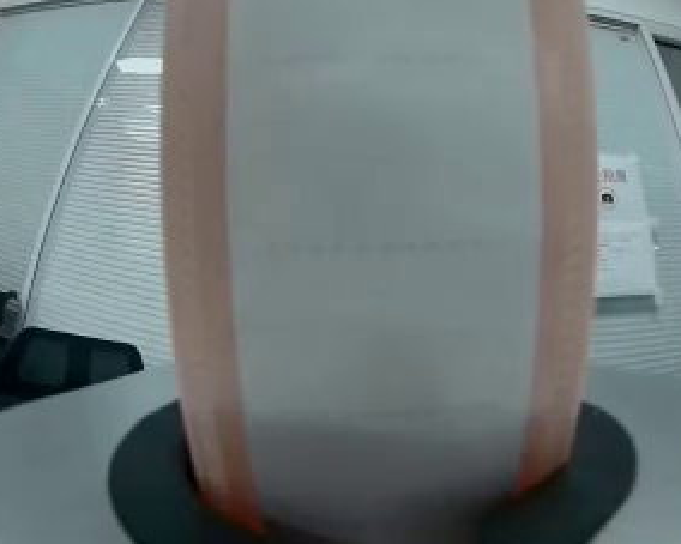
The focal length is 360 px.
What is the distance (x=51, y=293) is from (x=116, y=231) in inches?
11.84

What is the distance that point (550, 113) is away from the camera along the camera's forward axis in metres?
0.05

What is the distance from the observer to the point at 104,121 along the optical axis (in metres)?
1.09

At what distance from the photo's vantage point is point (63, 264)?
1027 mm

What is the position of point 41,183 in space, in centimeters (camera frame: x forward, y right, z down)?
(107.7, -106.8, -24.5)

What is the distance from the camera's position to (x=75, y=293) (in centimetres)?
101.4

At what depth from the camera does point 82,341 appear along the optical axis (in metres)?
0.85

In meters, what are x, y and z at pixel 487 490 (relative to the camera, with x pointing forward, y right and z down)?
(0.070, 0.028, 0.046)

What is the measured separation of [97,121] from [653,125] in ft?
6.73

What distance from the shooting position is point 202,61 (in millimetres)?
47

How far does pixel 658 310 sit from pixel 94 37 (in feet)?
7.62

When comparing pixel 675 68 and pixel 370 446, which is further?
pixel 675 68

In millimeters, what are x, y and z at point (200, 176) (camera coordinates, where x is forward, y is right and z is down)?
(52, -22, -14)

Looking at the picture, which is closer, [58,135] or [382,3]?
[382,3]

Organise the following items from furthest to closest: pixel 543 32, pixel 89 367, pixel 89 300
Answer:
pixel 89 300
pixel 89 367
pixel 543 32

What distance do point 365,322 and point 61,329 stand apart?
4.206 feet

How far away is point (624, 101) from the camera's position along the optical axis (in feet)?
3.30

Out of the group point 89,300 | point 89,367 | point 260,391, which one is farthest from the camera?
point 89,300

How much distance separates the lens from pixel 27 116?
1.12 metres

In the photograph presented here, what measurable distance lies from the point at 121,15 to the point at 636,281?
7.153 feet

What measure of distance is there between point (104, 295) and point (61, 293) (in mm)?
168

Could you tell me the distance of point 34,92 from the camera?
1.14 m

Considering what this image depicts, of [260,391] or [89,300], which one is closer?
[260,391]
